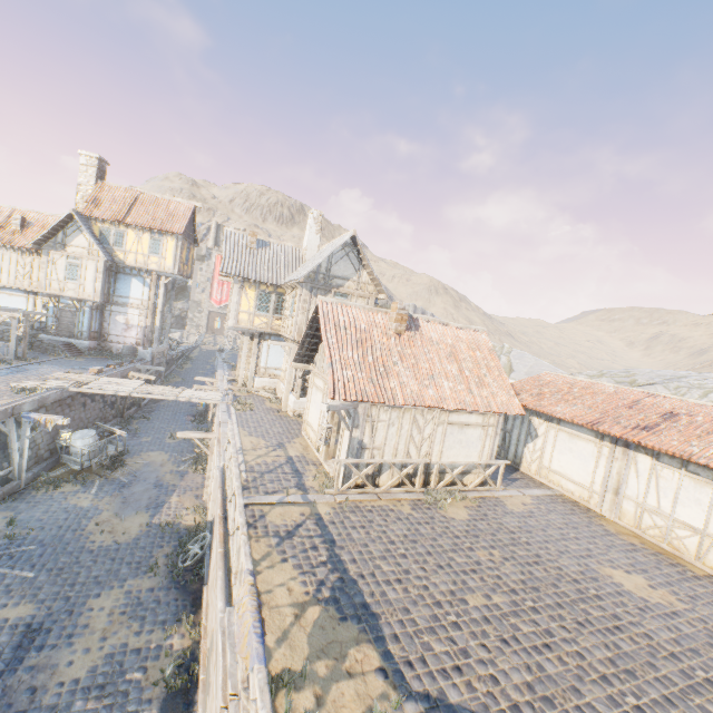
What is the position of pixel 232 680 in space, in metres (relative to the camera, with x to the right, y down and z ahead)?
(-1.69, 4.39, 4.84)

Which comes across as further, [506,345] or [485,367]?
[506,345]

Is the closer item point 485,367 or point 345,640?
point 345,640

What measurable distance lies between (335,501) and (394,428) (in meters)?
2.91

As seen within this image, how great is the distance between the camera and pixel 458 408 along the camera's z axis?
483 inches

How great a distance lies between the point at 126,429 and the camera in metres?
21.5

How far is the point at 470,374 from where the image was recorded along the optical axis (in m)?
13.7

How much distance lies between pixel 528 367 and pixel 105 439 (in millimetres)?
34142

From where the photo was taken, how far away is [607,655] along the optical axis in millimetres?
6492

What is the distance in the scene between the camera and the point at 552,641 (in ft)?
21.7

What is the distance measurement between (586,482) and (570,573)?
563 centimetres

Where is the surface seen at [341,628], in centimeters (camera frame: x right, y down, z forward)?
(-26, 467, 612)

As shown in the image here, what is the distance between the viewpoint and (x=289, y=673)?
5.15m

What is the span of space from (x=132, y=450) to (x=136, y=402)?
731 cm

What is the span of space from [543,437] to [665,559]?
5628mm

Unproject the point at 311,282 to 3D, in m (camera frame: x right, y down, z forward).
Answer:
(-2.34, -3.84, 18.47)

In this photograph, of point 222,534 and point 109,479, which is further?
point 109,479

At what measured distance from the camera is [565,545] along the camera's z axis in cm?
1019

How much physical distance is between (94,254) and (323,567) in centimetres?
2835

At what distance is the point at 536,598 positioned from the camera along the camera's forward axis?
7711 millimetres

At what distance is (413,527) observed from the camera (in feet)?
32.1

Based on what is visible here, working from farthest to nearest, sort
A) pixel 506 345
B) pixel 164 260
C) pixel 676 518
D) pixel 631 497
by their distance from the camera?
pixel 506 345 > pixel 164 260 > pixel 631 497 > pixel 676 518

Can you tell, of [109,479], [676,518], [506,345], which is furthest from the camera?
[506,345]
